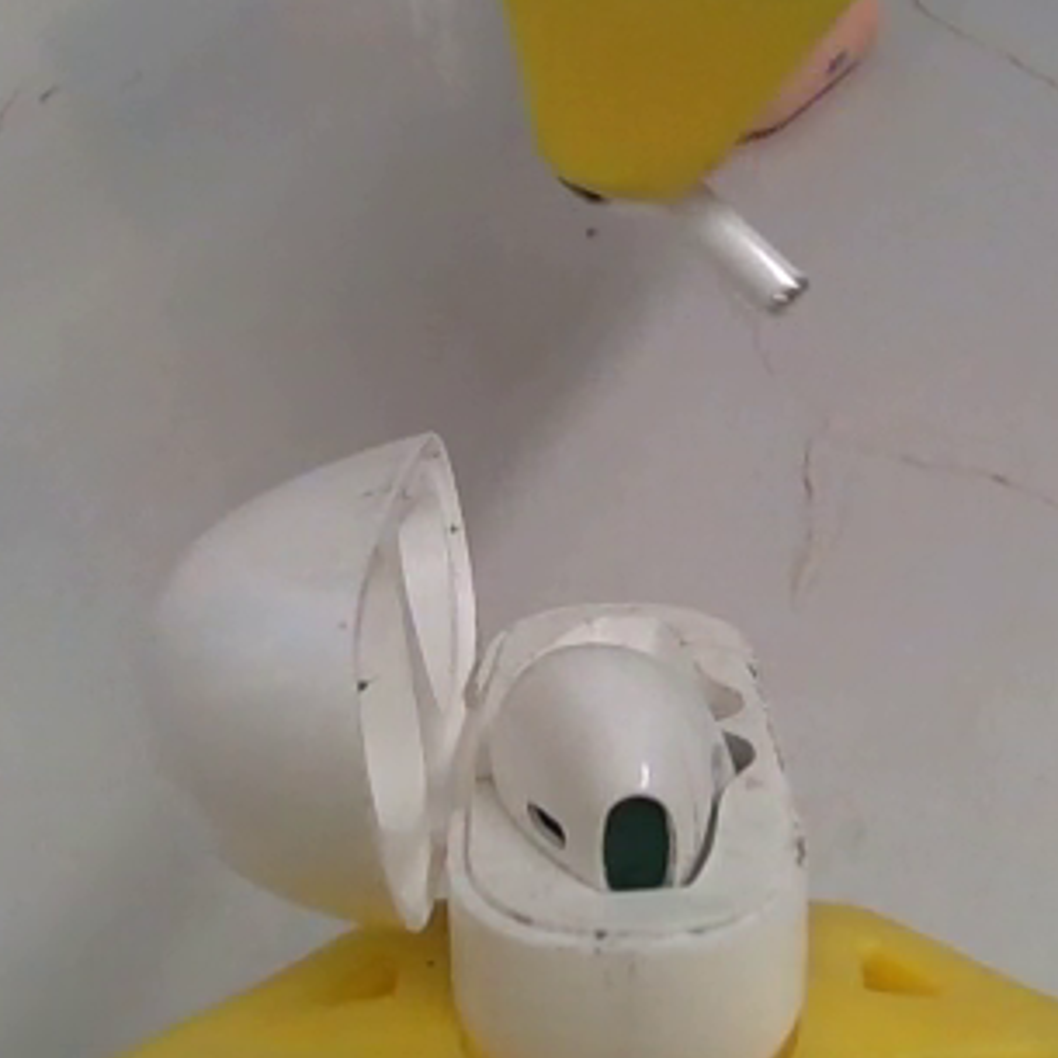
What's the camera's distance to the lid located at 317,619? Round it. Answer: 0.07 m
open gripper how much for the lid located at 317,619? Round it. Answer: 0.02 m
